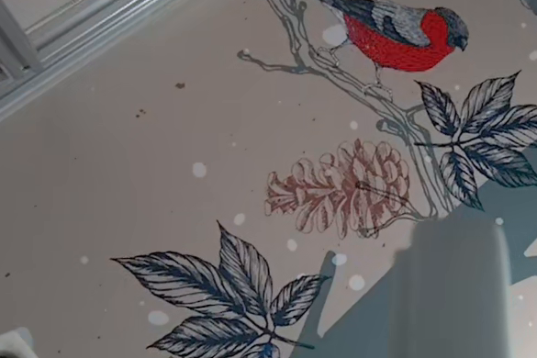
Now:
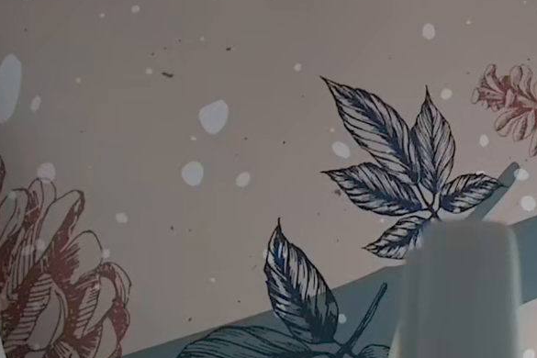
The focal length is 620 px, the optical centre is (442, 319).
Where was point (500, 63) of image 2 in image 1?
[279, 167]
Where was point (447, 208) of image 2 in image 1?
[283, 323]
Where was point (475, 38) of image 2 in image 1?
[247, 155]
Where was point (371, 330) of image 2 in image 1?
out of view
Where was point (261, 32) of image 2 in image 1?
[35, 244]
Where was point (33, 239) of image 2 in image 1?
out of view
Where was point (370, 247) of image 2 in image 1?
out of view
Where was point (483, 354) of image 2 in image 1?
moved
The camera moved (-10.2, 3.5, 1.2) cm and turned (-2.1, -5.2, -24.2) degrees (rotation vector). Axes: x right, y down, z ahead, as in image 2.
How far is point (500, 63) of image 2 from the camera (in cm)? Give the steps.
Same point in image 1: (279, 167)
Lens distortion: small, but non-square pixels can throw off triangulation
Estimated depth: about 70.9 cm
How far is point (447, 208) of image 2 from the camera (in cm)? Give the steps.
Same point in image 1: (283, 323)
Lens distortion: small, but non-square pixels can throw off triangulation
Estimated depth: about 68.8 cm
